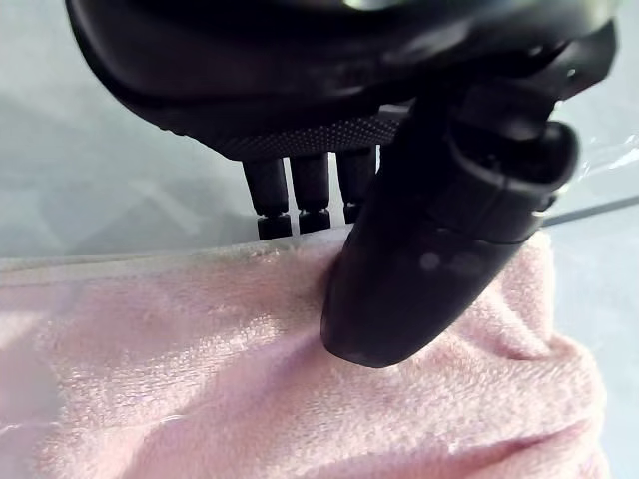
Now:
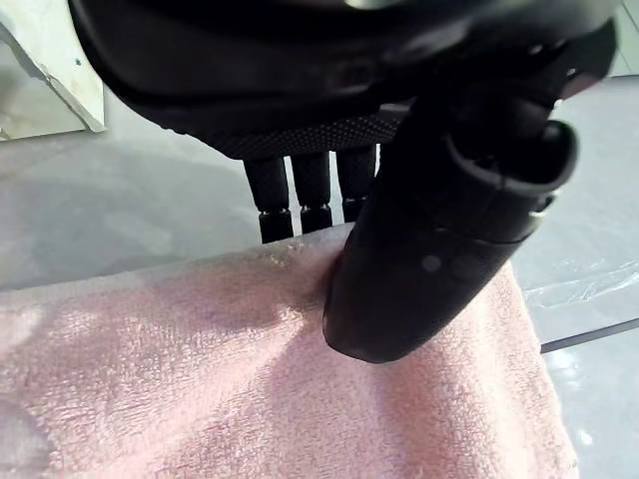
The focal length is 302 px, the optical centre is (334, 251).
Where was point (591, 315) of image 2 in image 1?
[602, 189]
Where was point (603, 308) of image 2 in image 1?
[616, 182]
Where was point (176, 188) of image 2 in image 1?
hidden
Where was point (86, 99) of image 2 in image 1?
out of view
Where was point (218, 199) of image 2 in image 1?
hidden
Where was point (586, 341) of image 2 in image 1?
[592, 216]
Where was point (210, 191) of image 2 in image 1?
hidden
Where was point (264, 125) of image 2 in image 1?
on the gripper
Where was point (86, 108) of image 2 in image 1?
out of view
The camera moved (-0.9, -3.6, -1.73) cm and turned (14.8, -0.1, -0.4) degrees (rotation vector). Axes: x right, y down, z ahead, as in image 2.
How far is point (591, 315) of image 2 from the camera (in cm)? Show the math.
Same point in image 1: (602, 189)
Lens distortion: small
Corrected for the turn = (602, 189) rotated by (-14.8, 0.1, 0.4) degrees = (598, 270)
Disparity in y = 270 − 315 = -45 px
Pixels from centre = 270 − 251 = 19 px
Depth = (focal length × move down − pixels from centre × move ahead) / disparity = (302 × (-3.6) − 19 × (-1.73)) / (-45) = (-1087.2 − (-32.87)) / (-45) = -1054.33 / (-45) = 23.4 cm
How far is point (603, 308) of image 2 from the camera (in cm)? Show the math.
Same point in image 1: (616, 182)
Lens distortion: small
Corrected for the turn = (616, 182) rotated by (-14.8, 0.1, 0.4) degrees = (610, 263)
Disparity in y = 263 − 308 = -45 px
Pixels from centre = 263 − 251 = 12 px
Depth = (focal length × move down − pixels from centre × move ahead) / disparity = (302 × (-3.6) − 12 × (-1.73)) / (-45) = (-1087.2 − (-20.76)) / (-45) = -1066.44 / (-45) = 23.7 cm
